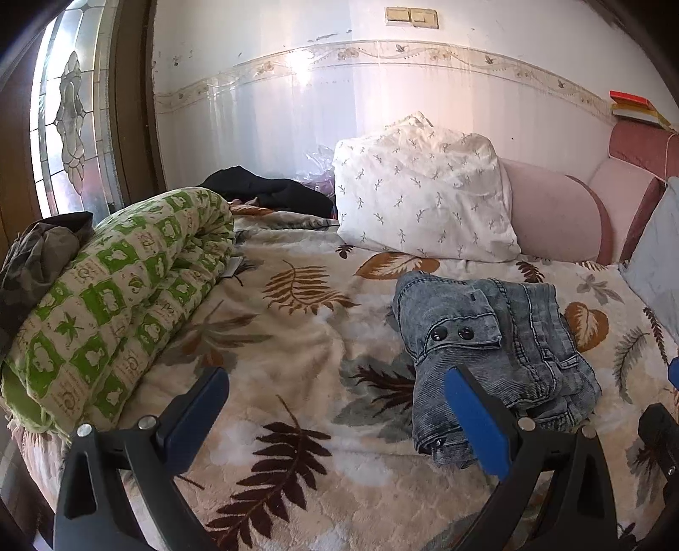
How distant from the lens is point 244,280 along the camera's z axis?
42.2 cm

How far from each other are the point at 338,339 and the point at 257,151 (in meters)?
0.832

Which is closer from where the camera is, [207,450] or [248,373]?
[207,450]

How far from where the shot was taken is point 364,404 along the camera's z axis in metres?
0.230

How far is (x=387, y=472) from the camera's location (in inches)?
6.60

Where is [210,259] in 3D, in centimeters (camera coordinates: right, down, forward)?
(-20.6, -5.3, 39.4)

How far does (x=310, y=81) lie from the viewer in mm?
655

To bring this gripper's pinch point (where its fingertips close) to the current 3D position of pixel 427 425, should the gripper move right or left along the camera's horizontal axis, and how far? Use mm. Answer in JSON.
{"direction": "right", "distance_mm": 66}

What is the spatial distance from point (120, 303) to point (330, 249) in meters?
0.391

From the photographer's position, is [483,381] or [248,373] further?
[248,373]

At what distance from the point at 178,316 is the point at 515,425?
1.176 feet

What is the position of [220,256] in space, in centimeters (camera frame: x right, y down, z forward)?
(-20.1, -6.1, 42.5)

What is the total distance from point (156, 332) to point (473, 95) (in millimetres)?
981

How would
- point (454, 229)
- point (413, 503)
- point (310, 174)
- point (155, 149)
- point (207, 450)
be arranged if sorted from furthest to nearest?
point (155, 149), point (310, 174), point (454, 229), point (207, 450), point (413, 503)

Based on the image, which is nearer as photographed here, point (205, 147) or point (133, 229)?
point (133, 229)

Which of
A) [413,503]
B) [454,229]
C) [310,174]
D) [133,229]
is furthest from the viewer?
[310,174]

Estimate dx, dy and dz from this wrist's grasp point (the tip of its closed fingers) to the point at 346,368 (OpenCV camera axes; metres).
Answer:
(0.012, 0.046, 0.136)

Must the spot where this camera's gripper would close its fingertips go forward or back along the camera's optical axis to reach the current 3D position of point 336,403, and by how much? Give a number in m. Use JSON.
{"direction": "forward", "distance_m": 0.101}

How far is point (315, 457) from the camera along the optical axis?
183mm

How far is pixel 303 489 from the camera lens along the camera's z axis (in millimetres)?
155

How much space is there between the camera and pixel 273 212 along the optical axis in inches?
21.82

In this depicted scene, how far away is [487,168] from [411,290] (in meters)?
0.415

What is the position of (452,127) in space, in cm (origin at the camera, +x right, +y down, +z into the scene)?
(37.1, -51.9, 64.6)

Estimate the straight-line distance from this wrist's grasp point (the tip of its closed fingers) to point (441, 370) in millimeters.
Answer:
95

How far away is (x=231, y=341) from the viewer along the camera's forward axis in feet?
0.984

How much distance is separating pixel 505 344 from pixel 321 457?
7.45 inches

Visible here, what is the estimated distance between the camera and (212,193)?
389 millimetres
